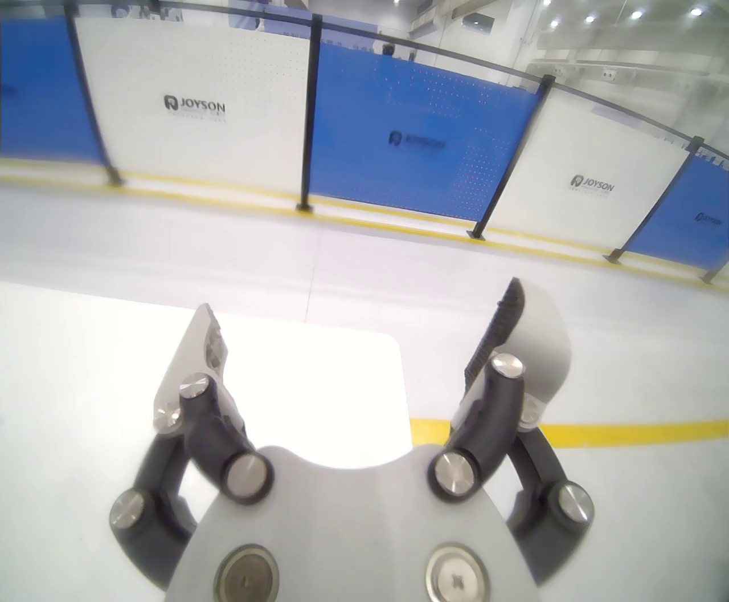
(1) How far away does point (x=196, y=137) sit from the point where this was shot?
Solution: 181.4cm
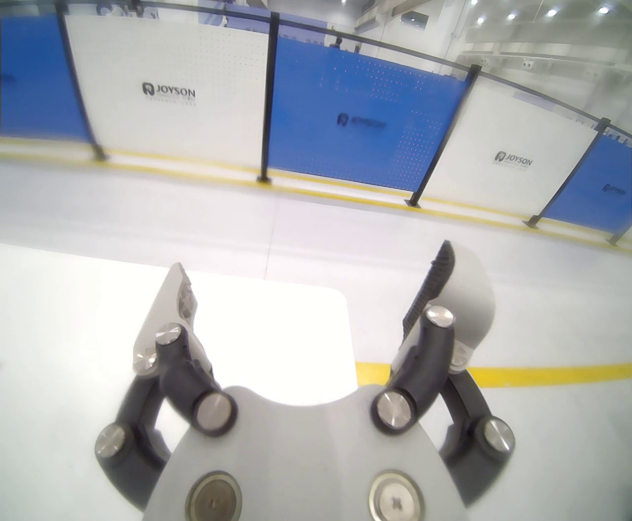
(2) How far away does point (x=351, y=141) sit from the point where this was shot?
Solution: 192.7cm
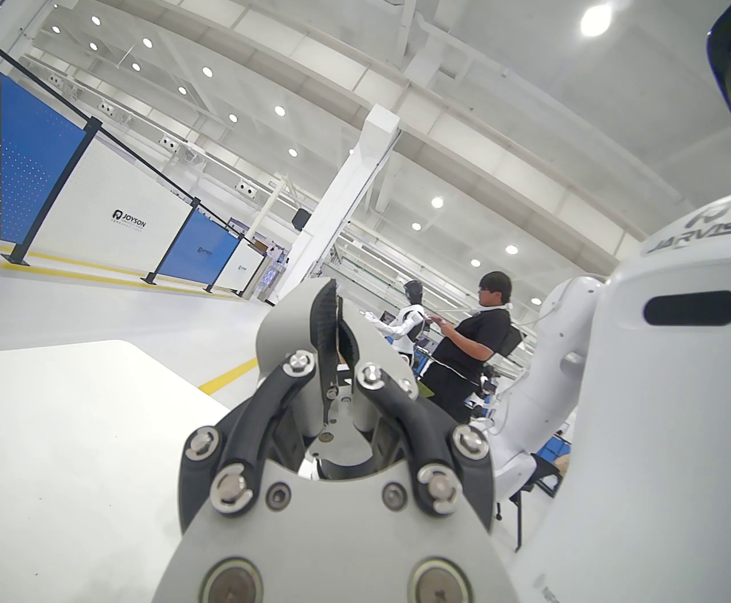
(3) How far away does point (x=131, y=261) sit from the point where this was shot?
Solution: 276.3cm
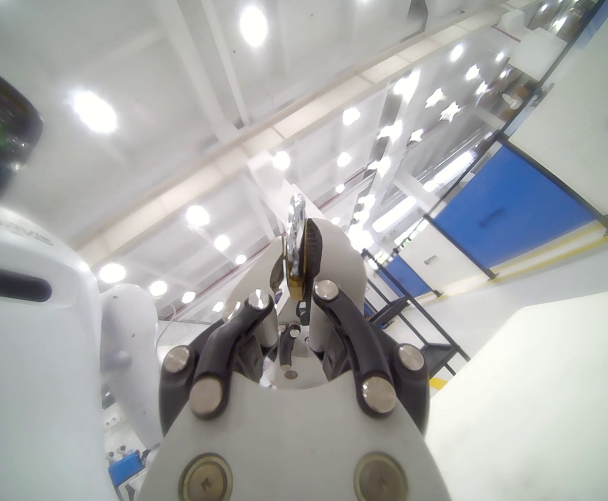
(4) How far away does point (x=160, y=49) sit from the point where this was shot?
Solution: 229.0cm
